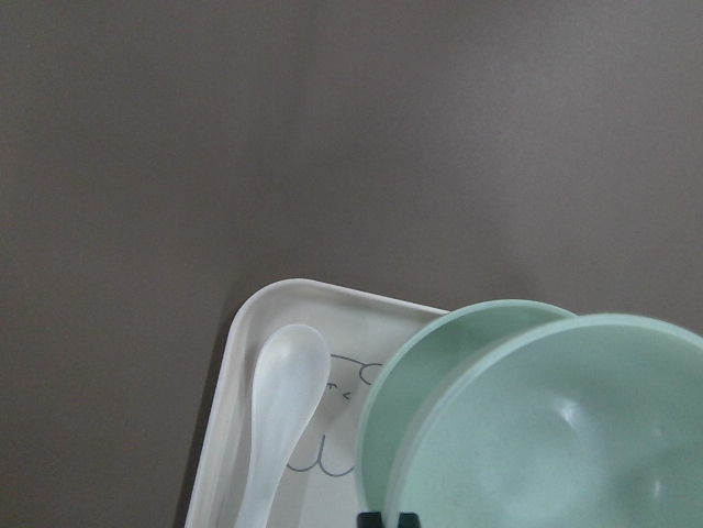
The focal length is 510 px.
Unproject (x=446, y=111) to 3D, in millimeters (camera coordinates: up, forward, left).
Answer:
(84, 276, -51)

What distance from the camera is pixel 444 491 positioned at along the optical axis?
189 millimetres

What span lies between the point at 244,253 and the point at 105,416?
0.350 feet

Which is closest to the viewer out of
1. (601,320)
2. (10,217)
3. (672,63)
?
(601,320)

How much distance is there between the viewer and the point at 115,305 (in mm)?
256

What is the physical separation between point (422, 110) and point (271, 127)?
8.1 centimetres

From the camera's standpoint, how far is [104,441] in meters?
0.26

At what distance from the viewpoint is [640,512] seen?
0.626 ft

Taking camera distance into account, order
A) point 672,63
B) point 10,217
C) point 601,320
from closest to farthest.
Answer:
point 601,320, point 10,217, point 672,63

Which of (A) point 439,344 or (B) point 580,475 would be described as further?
(A) point 439,344

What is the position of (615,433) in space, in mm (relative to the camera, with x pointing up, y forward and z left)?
(-63, 193, -100)

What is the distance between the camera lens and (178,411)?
0.855ft

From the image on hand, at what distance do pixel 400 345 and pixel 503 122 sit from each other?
134mm

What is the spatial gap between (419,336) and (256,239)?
97 millimetres

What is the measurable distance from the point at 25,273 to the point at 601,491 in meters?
0.28

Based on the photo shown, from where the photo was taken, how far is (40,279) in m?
0.25

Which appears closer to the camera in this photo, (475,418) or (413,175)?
(475,418)

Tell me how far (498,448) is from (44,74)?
0.27m

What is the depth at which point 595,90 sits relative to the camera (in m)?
0.29

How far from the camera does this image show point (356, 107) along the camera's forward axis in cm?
27.0

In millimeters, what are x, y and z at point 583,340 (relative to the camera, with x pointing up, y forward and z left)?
(-26, 183, -83)

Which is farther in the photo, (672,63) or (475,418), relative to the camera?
(672,63)

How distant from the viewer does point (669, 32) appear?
29.2 cm
